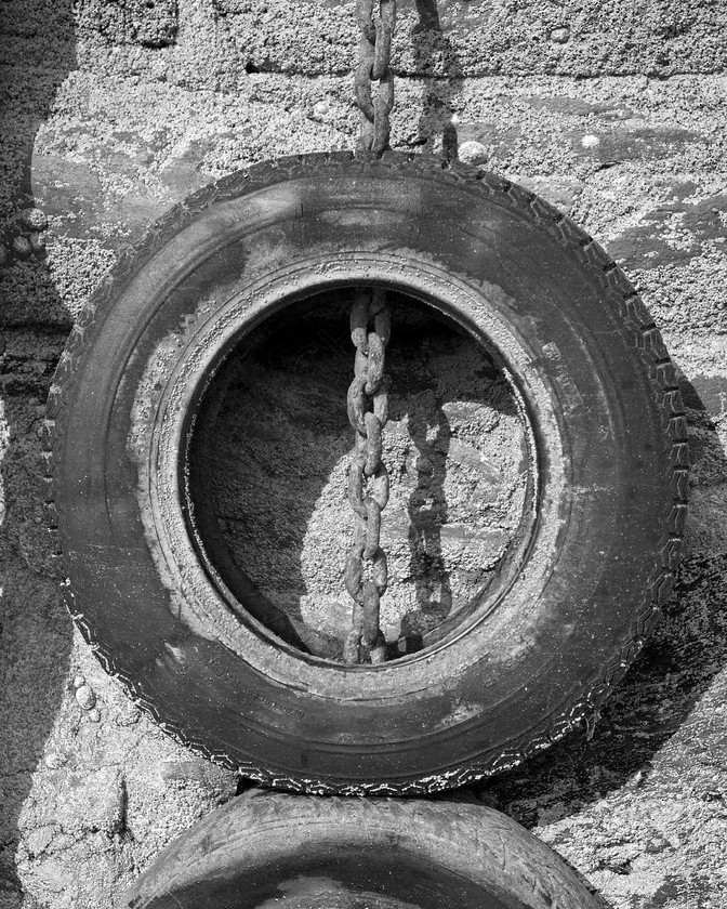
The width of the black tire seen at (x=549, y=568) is 0.75 metres.
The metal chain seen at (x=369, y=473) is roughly 0.04 metres across.
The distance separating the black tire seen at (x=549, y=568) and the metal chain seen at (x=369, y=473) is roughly 0.24 metres.
